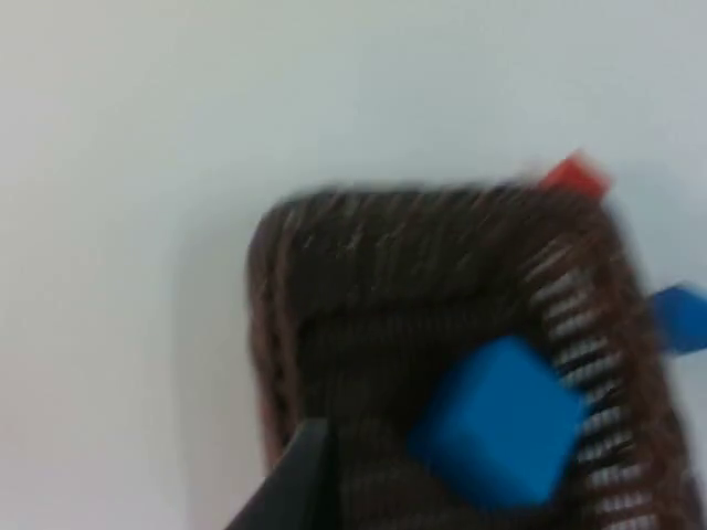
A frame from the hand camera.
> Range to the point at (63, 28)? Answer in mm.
About 347 mm from the camera.
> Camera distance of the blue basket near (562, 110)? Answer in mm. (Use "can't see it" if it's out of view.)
can't see it
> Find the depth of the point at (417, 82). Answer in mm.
413 mm, roughly.
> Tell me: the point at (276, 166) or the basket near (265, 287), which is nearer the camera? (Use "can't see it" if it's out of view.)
The basket near (265, 287), it seems.
